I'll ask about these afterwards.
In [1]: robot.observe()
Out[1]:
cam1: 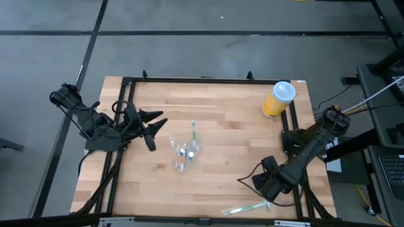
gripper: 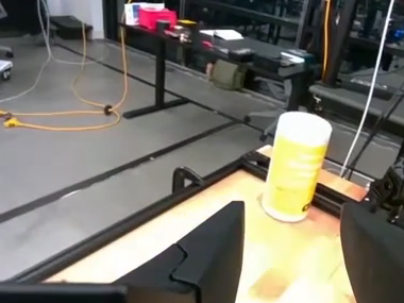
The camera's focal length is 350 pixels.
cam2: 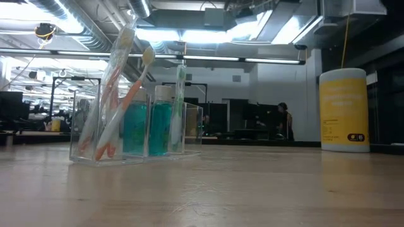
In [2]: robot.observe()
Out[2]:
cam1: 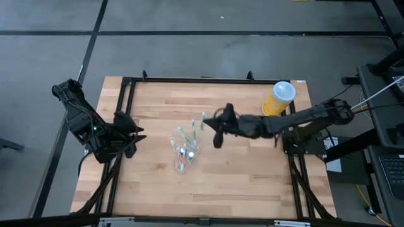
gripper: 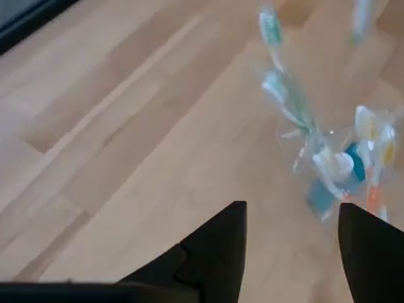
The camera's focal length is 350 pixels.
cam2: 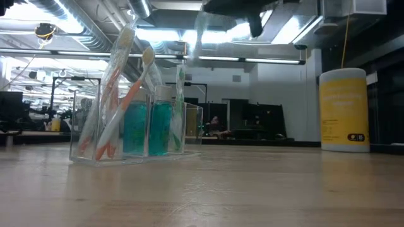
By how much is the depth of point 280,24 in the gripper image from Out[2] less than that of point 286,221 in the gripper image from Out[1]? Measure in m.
0.20 m.

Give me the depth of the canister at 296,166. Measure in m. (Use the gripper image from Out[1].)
Around 0.66 m.

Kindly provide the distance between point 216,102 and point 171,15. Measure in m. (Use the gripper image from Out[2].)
Around 0.17 m.

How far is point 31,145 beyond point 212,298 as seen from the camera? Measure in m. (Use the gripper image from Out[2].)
Around 0.36 m.

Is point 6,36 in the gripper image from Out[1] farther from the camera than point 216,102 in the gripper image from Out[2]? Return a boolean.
True

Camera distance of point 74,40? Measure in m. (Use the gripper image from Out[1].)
Around 5.30 m.

